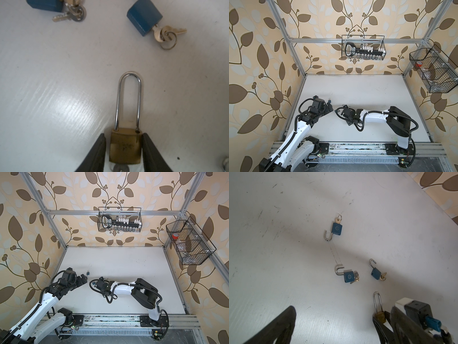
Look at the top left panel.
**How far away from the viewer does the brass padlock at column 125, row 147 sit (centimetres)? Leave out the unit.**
8.8

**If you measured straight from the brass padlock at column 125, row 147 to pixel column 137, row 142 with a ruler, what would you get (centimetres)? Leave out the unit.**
1.5

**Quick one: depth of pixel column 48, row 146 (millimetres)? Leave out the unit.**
102

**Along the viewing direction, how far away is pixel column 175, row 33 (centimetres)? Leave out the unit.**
8.8

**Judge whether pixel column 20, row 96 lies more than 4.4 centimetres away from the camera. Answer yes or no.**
Yes

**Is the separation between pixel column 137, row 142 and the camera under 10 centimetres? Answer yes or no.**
Yes

